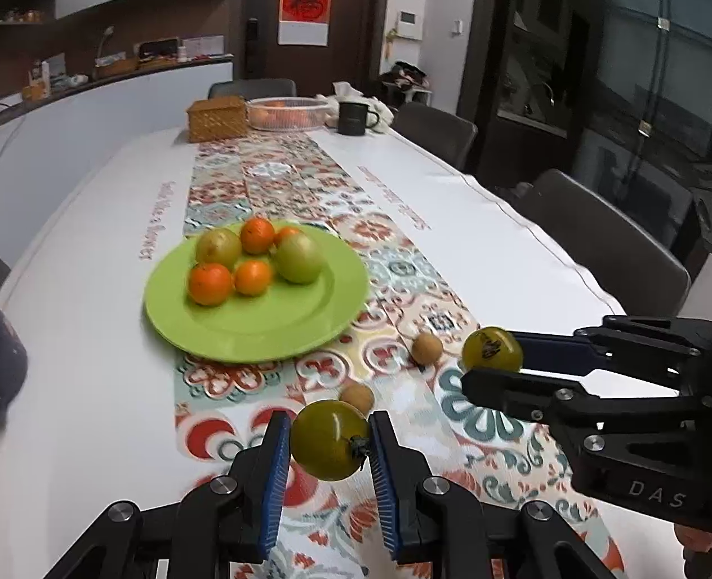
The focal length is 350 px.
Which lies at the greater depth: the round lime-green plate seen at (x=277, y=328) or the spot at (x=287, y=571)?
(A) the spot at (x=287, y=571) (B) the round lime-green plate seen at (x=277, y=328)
B
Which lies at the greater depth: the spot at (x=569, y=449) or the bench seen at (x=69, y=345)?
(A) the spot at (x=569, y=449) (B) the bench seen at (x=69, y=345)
B
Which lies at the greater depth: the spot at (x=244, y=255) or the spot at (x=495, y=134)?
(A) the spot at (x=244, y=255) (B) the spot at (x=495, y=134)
B
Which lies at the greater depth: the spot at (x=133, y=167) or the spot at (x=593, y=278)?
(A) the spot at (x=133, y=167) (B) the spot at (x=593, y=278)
A
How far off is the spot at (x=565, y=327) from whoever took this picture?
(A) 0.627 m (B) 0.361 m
B
